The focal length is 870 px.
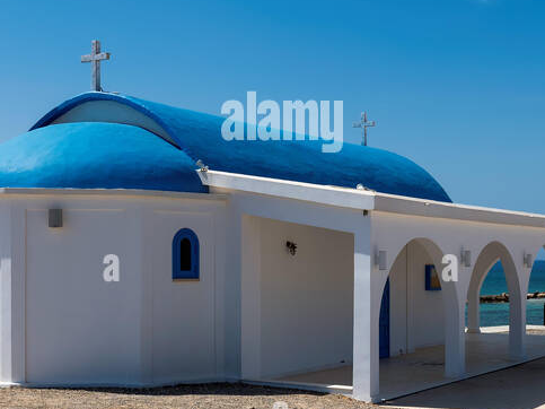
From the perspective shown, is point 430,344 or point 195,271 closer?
point 195,271

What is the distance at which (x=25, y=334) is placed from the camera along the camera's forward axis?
1378cm

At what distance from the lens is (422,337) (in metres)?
20.2

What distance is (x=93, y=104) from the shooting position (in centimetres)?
1641

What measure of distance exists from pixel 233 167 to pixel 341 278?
10.9 ft

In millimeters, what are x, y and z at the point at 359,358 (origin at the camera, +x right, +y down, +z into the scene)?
(1279, 2264, 12873)

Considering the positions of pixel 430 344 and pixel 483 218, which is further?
pixel 430 344

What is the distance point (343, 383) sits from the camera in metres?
14.4

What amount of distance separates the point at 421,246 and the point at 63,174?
30.7 feet

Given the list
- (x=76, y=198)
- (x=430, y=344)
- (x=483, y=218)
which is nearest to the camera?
(x=76, y=198)

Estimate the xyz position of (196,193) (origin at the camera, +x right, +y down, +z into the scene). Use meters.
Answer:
(-1.25, -0.18, 14.37)

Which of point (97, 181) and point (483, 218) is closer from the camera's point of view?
point (97, 181)

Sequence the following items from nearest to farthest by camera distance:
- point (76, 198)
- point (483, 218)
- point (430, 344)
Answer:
point (76, 198) < point (483, 218) < point (430, 344)

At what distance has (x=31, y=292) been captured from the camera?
1378cm

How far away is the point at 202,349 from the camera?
1442 centimetres

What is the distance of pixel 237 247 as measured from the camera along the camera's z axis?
14.6m

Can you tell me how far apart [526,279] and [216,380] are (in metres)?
7.43

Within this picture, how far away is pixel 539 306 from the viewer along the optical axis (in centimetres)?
7001

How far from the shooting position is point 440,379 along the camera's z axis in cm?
1499

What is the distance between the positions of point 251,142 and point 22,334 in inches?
232

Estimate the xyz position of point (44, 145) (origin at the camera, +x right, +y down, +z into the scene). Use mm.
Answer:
(-3839, -999, 14682)

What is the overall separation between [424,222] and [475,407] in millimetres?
3246

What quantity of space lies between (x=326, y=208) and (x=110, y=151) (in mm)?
3713
